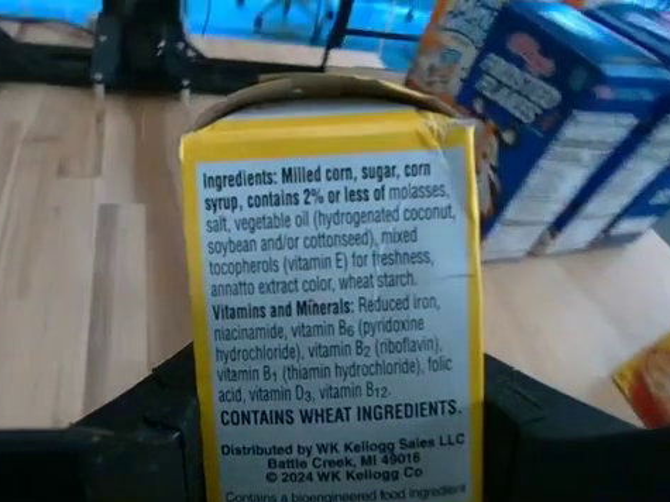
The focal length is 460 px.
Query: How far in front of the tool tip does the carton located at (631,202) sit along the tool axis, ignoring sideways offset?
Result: 16.1 centimeters
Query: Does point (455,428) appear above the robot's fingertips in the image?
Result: no
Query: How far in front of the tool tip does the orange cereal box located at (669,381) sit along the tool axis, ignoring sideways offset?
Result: 7.4 centimeters
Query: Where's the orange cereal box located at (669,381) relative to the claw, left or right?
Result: right
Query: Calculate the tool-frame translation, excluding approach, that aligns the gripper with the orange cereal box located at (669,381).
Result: right: 16.3 centimeters and down: 6.9 centimeters
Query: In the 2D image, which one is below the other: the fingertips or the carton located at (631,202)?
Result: the fingertips
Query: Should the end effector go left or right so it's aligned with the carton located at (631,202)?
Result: right
